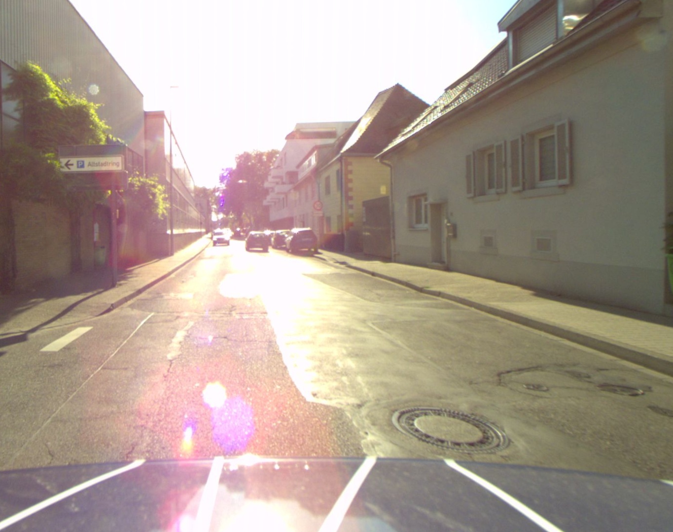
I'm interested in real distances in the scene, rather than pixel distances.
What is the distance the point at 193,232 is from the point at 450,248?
39.7m

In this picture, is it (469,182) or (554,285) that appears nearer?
(554,285)

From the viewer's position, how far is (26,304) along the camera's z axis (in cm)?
838

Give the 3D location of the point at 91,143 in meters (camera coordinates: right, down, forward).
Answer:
(-7.17, -3.58, 11.68)

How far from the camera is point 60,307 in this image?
832cm

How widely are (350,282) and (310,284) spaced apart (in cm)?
131

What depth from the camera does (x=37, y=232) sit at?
10.4m

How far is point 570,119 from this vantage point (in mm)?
9810

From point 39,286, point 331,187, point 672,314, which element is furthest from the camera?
point 331,187

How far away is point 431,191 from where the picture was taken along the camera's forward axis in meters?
16.4

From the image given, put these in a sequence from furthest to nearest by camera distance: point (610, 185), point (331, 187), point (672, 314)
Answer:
point (331, 187) > point (610, 185) > point (672, 314)

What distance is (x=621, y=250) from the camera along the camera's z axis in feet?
29.6

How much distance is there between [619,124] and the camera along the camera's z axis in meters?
8.78

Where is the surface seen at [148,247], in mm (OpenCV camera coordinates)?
(-10965, -1028, 24336)

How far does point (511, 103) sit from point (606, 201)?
143 inches

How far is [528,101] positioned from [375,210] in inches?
526

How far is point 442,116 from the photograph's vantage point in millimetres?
13728

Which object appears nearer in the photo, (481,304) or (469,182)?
(481,304)

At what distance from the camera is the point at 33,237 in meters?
10.2

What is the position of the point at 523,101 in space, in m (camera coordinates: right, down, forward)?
(3.94, -3.69, 11.17)

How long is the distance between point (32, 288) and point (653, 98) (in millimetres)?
13069

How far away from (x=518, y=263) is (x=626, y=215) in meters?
3.12
